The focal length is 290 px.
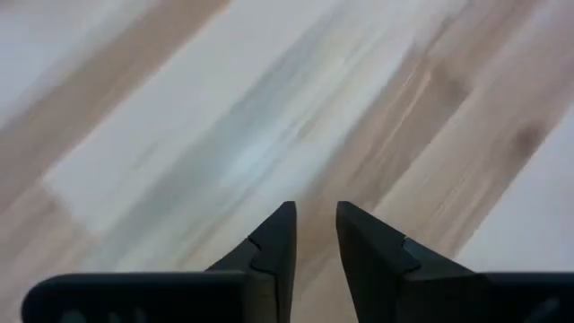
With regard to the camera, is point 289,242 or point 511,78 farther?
point 511,78

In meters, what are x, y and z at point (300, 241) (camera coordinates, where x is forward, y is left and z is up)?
(0.136, -0.005, -0.036)

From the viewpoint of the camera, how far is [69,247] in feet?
0.450

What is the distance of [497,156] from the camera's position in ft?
0.463

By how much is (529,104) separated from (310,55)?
0.113 m

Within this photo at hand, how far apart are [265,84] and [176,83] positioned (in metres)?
0.046

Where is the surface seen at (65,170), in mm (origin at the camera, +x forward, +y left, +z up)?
(143, 111, -3)

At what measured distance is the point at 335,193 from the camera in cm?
13.9

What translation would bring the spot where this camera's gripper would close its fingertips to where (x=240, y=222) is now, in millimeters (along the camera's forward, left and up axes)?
(29, 33, -8)

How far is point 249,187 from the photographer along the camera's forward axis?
0.461 feet

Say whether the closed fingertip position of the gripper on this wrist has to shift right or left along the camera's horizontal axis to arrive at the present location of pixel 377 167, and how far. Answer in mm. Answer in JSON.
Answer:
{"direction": "right", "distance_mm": 32}

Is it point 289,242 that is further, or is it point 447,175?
point 447,175

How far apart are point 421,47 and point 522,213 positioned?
0.312 feet

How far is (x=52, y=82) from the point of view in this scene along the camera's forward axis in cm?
14.9

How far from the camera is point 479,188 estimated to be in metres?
0.139

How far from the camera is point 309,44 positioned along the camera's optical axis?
151mm

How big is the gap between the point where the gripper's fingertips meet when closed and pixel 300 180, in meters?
0.033

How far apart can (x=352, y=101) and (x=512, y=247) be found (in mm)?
102

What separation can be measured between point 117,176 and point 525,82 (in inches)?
8.26

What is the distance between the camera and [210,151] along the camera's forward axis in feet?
0.470

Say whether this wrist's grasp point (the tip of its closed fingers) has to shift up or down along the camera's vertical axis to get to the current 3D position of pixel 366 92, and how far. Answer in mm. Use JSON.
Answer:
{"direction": "up", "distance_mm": 55}

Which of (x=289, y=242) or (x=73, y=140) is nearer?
(x=289, y=242)

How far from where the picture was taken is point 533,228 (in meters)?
0.136

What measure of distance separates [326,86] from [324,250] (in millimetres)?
81

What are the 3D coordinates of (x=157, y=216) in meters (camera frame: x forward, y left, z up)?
(0.139, 0.064, -0.025)
